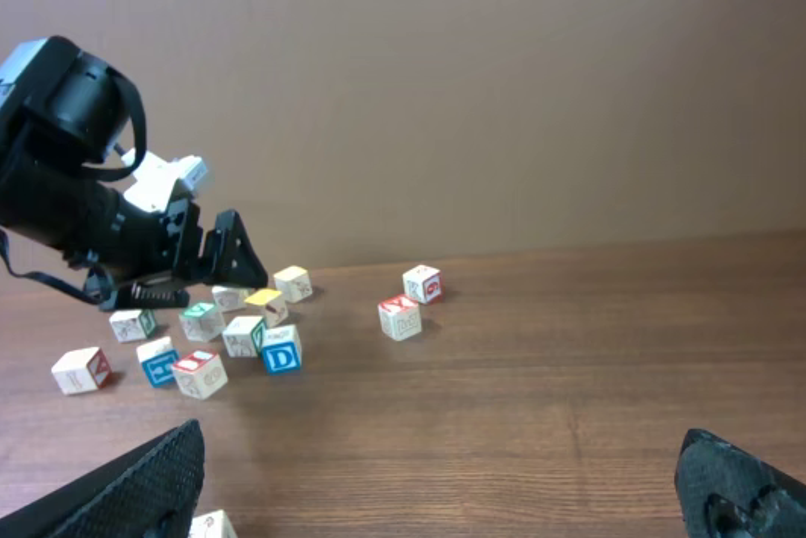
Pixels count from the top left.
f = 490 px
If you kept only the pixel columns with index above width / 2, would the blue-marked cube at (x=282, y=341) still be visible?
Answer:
No.
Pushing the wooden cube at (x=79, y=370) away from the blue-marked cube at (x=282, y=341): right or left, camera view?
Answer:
Left.
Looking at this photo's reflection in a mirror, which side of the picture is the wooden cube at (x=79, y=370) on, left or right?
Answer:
Right.
